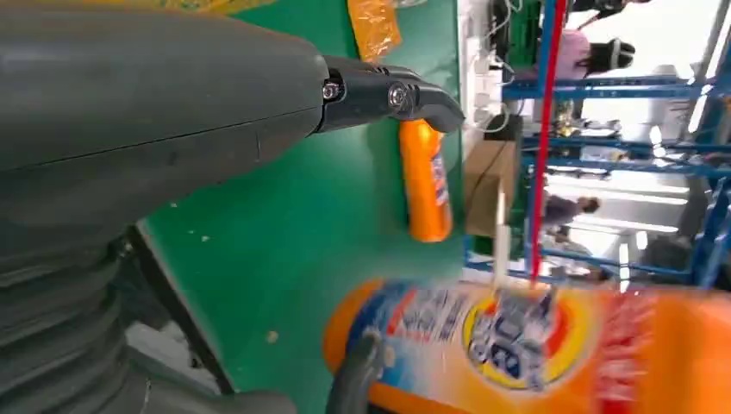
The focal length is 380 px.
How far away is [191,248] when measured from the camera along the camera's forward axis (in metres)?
0.325

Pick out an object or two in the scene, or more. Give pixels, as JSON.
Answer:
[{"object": "held bottle", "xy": [534, 346]}]

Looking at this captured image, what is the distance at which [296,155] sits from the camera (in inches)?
17.30

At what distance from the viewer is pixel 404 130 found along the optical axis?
0.645m
